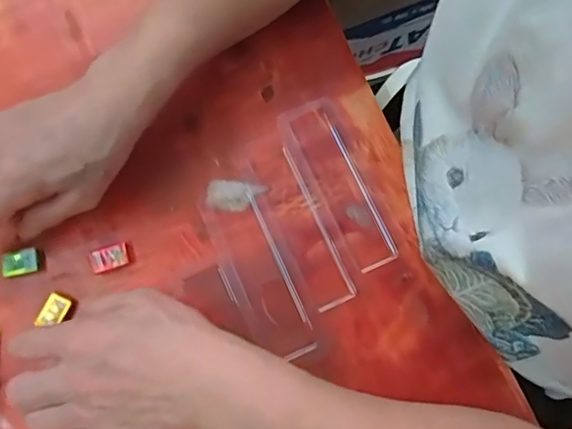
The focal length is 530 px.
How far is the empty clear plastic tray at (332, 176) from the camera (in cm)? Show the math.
Opposite edges: (298, 107), (373, 271)
Physical size ≈ 13.2 cm
Apparent size = √((373 - 298)² + (271 - 107)²) = 180 px
Depth = focal length × physical size / apparent size = 530 × 13.2 / 180 = 38.9 cm
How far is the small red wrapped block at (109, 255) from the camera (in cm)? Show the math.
Opposite edges: (90, 264), (128, 252)
Physical size ≈ 2.8 cm
Apparent size = √((128 - 90)² + (264 - 252)²) = 40 px
Depth = focal length × physical size / apparent size = 530 × 2.8 / 40 = 37.1 cm
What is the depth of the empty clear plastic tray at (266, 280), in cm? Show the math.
Opposite edges: (228, 178), (288, 361)
Physical size ≈ 13.7 cm
Apparent size = √((288 - 228)² + (361 - 178)²) = 193 px
Depth = focal length × physical size / apparent size = 530 × 13.7 / 193 = 37.6 cm
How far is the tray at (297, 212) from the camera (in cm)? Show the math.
Opposite edges: (255, 141), (335, 307)
Physical size ≈ 13.3 cm
Apparent size = √((335 - 255)² + (307 - 141)²) = 184 px
Depth = focal length × physical size / apparent size = 530 × 13.3 / 184 = 38.3 cm
